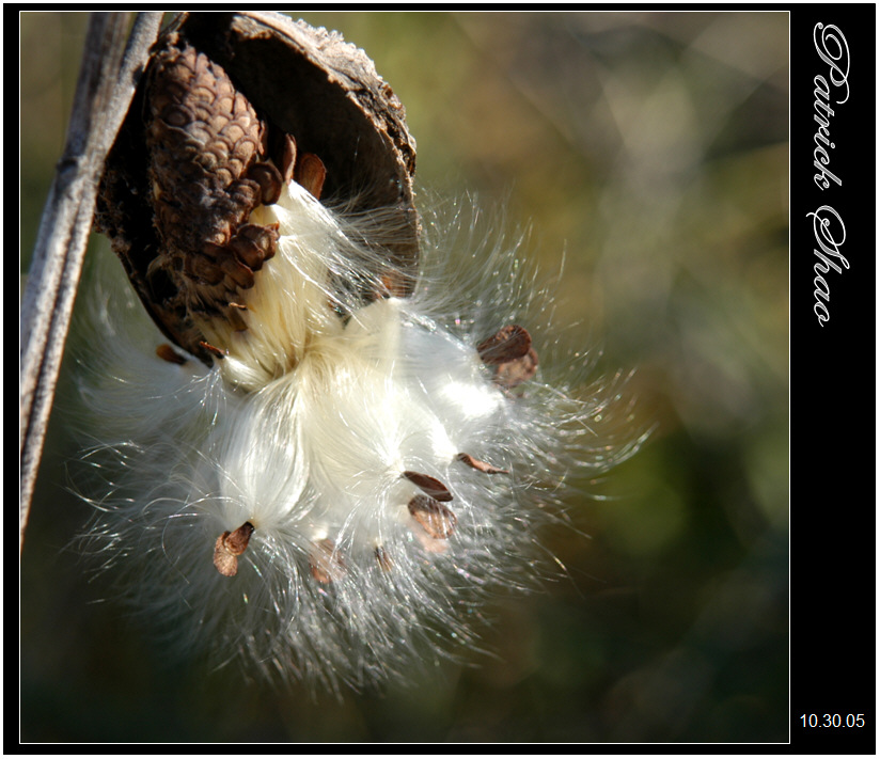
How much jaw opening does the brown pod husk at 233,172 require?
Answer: 39 millimetres
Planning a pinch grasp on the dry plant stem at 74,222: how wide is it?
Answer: 5 millimetres
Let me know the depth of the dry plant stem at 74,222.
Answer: 110 millimetres
